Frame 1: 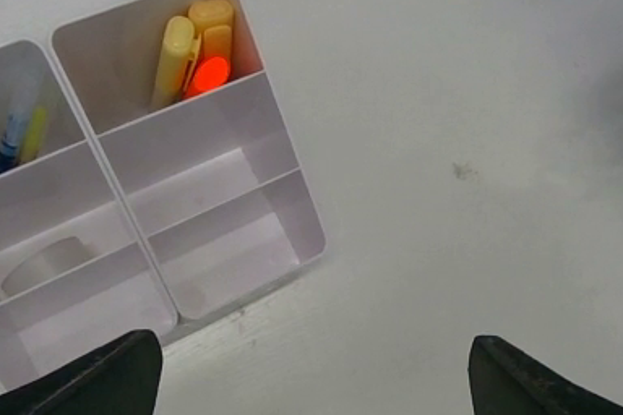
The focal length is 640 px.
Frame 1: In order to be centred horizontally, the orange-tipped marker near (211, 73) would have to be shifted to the right.
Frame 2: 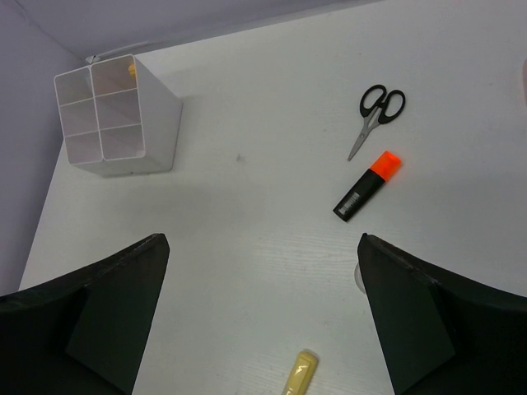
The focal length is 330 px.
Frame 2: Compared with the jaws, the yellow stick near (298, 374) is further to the right in the image.
